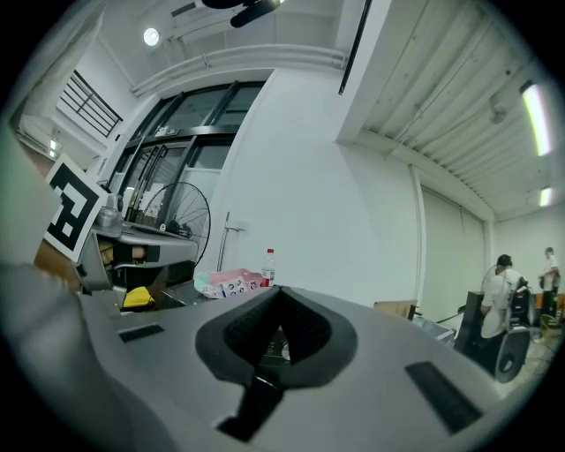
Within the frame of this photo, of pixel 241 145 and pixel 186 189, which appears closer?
pixel 241 145

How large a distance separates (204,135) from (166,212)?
4.263 ft

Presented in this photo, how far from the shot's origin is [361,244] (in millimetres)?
1107

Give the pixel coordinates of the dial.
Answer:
(287,351)

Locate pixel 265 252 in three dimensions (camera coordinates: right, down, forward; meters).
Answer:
(-0.151, 0.242, 1.100)

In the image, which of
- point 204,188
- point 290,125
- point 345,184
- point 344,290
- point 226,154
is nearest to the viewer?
point 344,290

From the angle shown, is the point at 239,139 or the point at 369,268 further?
the point at 239,139

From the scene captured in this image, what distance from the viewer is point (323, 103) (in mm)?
1473

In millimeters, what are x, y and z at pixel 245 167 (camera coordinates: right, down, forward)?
(-376, -574, 1259)

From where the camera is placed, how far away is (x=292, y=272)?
1.067 metres

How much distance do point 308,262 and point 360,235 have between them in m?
0.547

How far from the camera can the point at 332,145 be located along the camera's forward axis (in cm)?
131.4

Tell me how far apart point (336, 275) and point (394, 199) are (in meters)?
1.038

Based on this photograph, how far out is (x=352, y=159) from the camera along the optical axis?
128.1cm

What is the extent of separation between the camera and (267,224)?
1.146 m

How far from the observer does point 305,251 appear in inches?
43.33

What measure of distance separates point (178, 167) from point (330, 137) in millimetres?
2100

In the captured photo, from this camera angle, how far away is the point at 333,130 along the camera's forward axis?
136.2 centimetres
